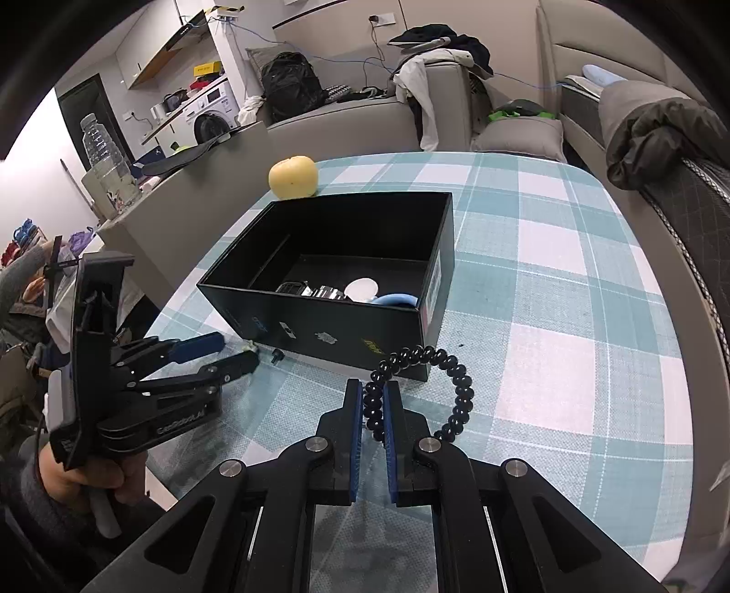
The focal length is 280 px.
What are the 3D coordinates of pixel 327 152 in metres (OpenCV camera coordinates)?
(-0.254, -0.893, 1.338)

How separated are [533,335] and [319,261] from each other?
0.695 feet

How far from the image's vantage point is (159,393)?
0.446 feet

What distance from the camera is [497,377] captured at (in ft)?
0.55

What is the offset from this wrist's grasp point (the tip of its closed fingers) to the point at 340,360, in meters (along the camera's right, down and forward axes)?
(-0.025, -0.005, 0.068)

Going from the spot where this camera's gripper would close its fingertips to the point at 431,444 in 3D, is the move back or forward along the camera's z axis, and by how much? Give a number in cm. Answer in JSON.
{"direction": "back", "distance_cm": 5.1}

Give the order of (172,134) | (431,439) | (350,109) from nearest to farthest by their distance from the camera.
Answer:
1. (431,439)
2. (350,109)
3. (172,134)

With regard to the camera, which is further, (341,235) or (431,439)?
(341,235)

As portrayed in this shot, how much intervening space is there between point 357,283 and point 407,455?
18.3cm

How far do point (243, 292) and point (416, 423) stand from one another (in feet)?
0.44

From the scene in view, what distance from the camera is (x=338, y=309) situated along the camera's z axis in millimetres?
145

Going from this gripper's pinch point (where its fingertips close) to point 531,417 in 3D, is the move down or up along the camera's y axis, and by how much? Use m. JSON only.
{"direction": "down", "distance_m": 0.027}

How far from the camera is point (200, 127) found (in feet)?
4.95

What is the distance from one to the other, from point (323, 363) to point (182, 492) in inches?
6.44

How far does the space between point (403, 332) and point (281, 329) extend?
93 mm

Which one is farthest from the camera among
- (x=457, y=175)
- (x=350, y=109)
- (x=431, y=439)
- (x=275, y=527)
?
(x=350, y=109)

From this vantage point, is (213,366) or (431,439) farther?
(213,366)

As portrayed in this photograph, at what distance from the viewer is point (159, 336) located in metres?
0.27

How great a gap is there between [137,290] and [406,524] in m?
0.90

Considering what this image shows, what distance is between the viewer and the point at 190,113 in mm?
1437

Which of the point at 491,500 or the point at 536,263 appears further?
the point at 536,263

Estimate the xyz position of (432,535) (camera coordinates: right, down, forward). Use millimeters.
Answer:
(32, 120, 117)

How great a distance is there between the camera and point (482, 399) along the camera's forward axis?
162 millimetres

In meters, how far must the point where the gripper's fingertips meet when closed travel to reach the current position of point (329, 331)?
0.05

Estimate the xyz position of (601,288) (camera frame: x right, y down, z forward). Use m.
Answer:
(0.203, -0.024, 0.189)

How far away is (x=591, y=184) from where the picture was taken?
29.8cm

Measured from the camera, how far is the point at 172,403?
0.13 meters
